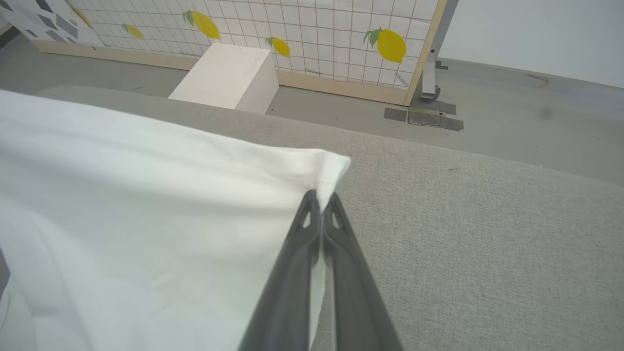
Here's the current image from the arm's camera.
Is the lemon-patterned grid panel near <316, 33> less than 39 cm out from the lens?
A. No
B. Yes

A. No

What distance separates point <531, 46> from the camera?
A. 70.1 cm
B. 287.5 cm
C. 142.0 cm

A. 70.1 cm

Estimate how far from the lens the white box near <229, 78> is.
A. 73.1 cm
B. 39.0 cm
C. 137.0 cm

A. 73.1 cm

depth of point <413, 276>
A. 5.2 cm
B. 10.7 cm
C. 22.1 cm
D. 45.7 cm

C. 22.1 cm

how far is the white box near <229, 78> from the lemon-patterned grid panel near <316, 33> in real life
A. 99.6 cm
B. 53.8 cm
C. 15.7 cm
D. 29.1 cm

D. 29.1 cm

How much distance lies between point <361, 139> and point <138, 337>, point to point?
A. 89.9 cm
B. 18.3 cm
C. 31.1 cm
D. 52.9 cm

C. 31.1 cm

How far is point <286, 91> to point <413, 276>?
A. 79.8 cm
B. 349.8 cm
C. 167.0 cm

A. 79.8 cm

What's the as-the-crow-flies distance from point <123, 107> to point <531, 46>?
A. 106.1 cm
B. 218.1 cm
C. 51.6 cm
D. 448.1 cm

A. 106.1 cm

